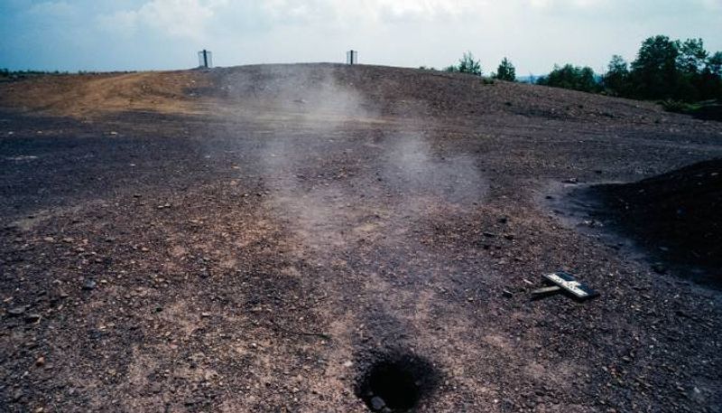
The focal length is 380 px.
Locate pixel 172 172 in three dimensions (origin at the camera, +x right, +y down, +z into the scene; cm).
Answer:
(-338, -62, 676)

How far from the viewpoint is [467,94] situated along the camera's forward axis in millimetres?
16250

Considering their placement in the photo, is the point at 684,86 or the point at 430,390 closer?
the point at 430,390

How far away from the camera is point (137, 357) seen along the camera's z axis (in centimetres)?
276

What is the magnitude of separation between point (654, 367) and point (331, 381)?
239 cm

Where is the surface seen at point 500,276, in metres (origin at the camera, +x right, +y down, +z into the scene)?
(1.47, 0.73, 3.96)

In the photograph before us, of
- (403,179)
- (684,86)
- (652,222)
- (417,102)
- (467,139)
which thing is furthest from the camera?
(684,86)

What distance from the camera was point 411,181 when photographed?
6719mm

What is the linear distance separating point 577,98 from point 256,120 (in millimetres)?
13809

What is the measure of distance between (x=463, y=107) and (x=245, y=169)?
1031 cm

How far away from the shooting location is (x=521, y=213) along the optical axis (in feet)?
18.1

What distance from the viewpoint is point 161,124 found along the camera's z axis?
1078 centimetres

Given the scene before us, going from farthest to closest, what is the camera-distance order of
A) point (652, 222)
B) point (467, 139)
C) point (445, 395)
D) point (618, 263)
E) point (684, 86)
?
point (684, 86) → point (467, 139) → point (652, 222) → point (618, 263) → point (445, 395)

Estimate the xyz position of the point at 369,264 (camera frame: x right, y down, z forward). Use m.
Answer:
(0.09, 0.63, 4.07)

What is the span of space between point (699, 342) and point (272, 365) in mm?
3406

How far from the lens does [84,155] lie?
7.55m

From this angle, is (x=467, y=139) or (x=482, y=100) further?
(x=482, y=100)

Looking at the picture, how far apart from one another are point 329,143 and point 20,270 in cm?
651

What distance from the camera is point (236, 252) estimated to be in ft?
13.8

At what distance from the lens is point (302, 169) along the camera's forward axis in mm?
7117

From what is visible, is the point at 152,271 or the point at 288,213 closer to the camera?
the point at 152,271

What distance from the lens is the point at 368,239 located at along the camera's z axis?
15.1 ft

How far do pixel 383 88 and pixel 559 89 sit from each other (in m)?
9.20
